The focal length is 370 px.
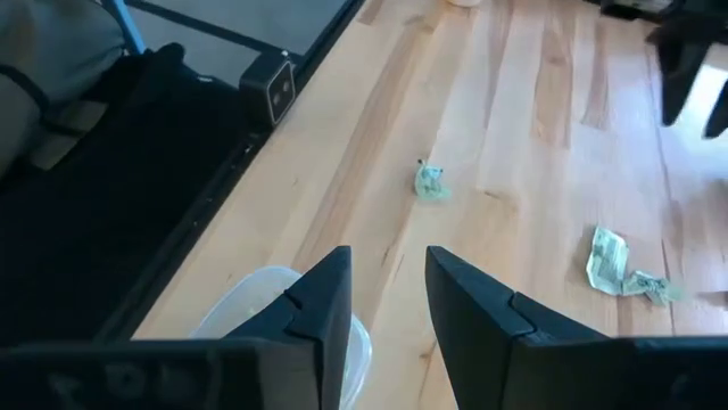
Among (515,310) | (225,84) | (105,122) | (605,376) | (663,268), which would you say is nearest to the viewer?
(605,376)

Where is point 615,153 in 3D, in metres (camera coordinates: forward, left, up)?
(0.383, -0.264, 0.052)

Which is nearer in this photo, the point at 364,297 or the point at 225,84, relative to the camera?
the point at 364,297

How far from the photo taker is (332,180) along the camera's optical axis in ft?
1.041

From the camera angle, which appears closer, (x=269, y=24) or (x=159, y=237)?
(x=159, y=237)

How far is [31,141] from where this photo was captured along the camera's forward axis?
17.71 inches

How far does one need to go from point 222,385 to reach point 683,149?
52.2 cm

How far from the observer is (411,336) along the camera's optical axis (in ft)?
0.843

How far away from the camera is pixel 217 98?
0.566m

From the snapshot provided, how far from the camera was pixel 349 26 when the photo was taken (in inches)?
17.26

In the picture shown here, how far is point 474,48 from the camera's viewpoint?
450mm

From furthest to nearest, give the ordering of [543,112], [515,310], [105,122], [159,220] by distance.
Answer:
[105,122] > [159,220] > [543,112] > [515,310]

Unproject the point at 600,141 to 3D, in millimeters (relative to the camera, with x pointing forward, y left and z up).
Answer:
(390, -252, 64)

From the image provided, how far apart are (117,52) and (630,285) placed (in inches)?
28.13

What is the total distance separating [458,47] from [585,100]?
158 mm

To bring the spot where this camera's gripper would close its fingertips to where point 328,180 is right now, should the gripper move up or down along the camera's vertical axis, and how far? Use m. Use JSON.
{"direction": "up", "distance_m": 0.037}

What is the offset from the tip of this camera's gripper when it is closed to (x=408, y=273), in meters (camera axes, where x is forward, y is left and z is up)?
(0.173, -0.025, -0.035)

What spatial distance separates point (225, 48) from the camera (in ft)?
5.148

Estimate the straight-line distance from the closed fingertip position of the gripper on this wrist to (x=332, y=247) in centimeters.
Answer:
18.0

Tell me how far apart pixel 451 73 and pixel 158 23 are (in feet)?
5.424

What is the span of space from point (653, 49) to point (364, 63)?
41.4cm

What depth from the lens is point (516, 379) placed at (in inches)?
2.41

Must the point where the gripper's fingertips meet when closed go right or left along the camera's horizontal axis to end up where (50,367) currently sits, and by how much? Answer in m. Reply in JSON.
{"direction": "left", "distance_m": 0.039}

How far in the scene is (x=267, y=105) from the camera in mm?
305

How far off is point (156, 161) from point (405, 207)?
1.163 ft

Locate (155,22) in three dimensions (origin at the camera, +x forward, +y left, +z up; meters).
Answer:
(1.593, 0.895, 0.781)

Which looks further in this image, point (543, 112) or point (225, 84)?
point (225, 84)
